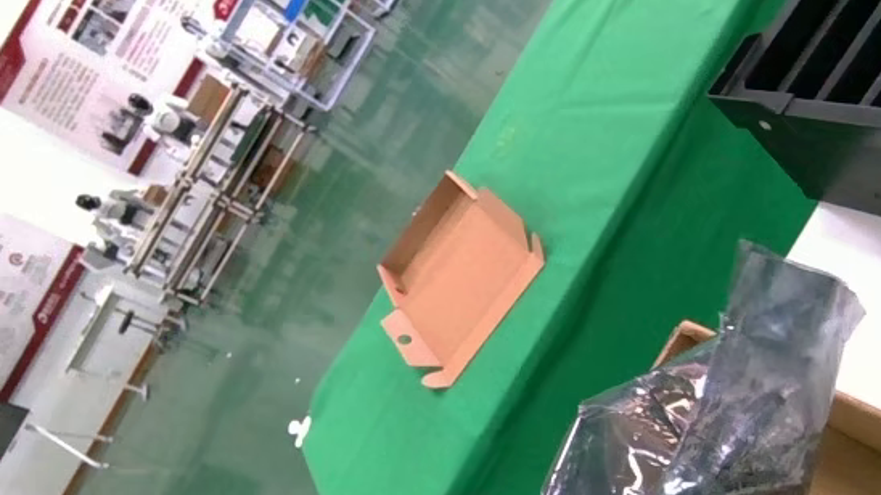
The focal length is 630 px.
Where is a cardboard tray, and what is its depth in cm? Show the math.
Position in the image: (458, 267)
Edge pixels: (397, 347), (505, 206)
Span in the image = sqrt((505 - 397)^2 + (347 - 206)^2) = 178 px
Actual span: about 29.5 cm
Distance = focal length * actual span / span in the image = 630 * 29.5 / 178 = 104.4 cm
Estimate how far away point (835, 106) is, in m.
0.426
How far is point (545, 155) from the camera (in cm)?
106.3
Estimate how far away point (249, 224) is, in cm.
696.7
